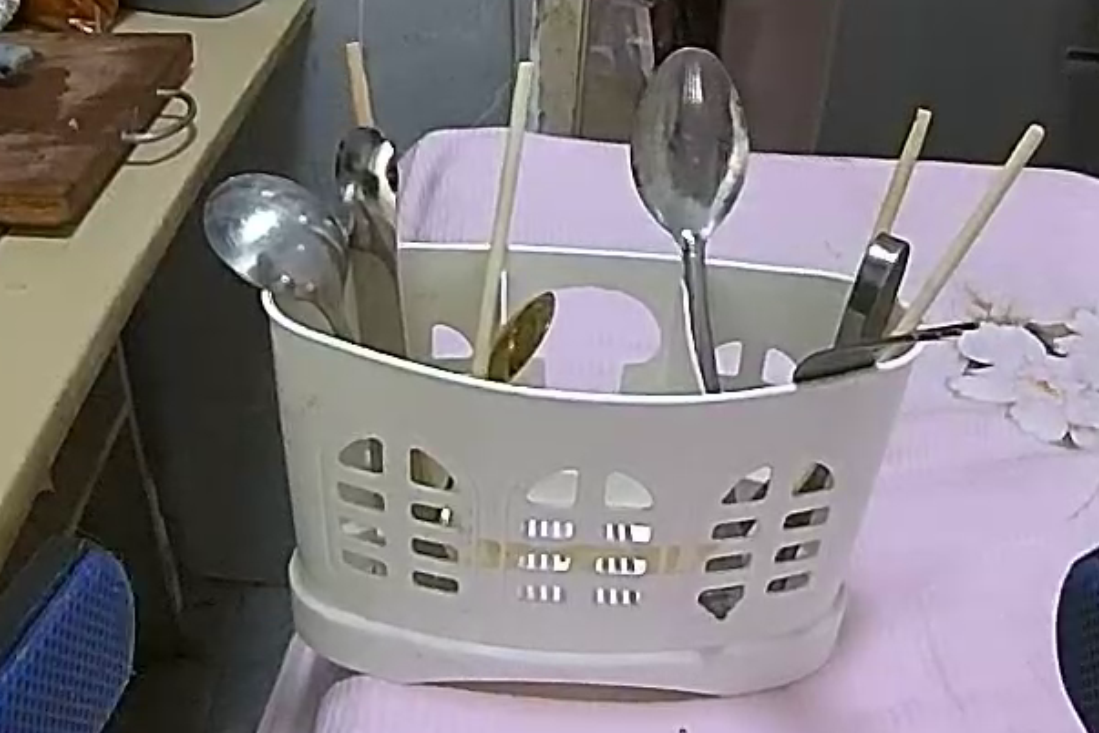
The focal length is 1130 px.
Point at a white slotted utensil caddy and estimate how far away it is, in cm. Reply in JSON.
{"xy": [618, 526], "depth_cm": 30.3}
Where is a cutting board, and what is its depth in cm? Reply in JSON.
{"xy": [22, 155], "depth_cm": 56.2}
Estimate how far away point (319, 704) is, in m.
0.34
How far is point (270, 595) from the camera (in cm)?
128.1
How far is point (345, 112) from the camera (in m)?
1.02
